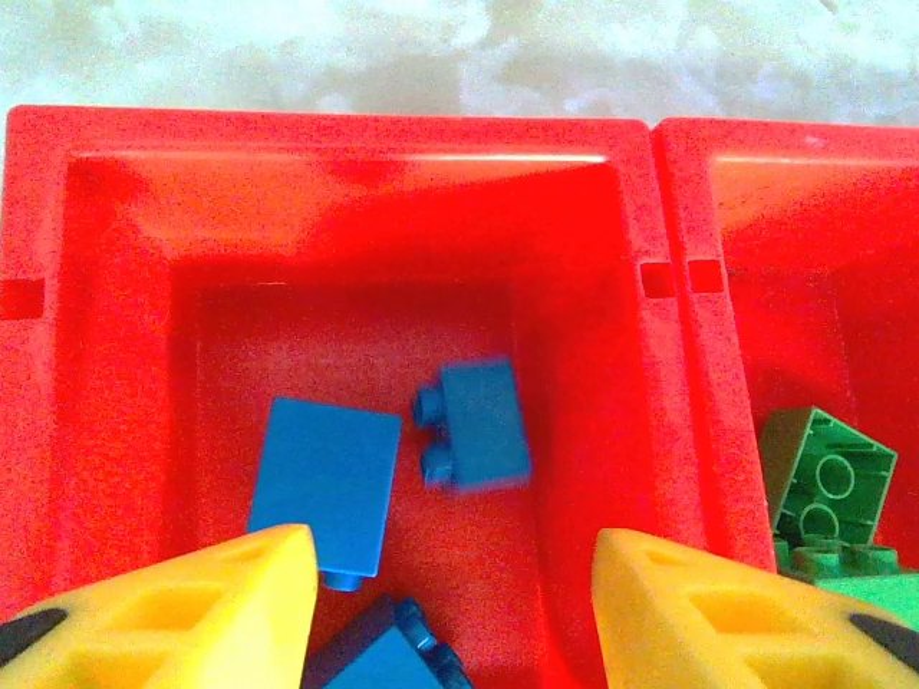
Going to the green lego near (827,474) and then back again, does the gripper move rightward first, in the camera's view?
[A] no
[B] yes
[B] yes
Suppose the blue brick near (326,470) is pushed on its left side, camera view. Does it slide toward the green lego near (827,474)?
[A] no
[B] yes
[B] yes
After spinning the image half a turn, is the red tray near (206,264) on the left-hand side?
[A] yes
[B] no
[B] no
